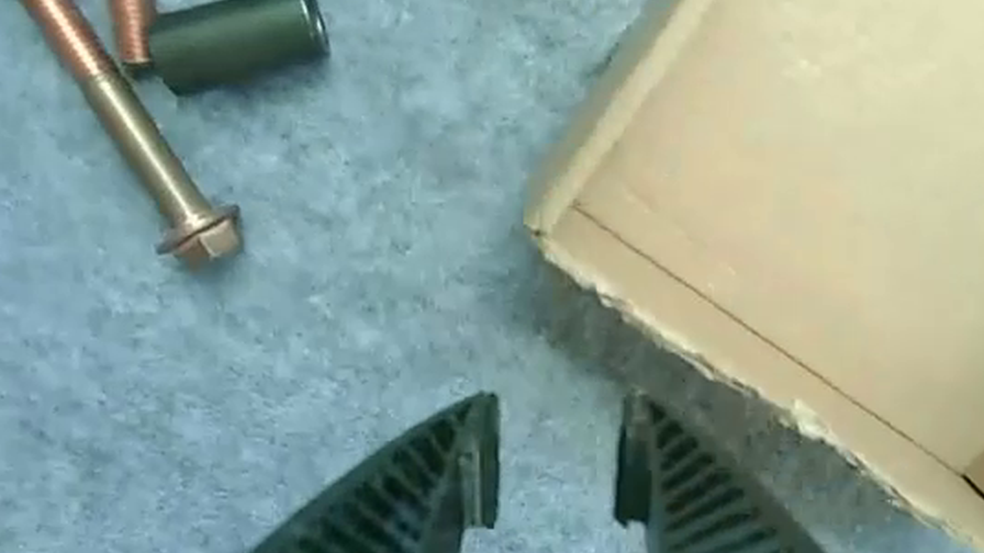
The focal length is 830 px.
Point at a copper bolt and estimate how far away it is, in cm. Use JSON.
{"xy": [204, 236], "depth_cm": 18.7}
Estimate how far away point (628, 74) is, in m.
0.151
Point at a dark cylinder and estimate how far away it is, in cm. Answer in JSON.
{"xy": [246, 35], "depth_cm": 17.7}
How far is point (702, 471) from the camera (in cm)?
10.7
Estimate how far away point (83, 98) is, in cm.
19.2
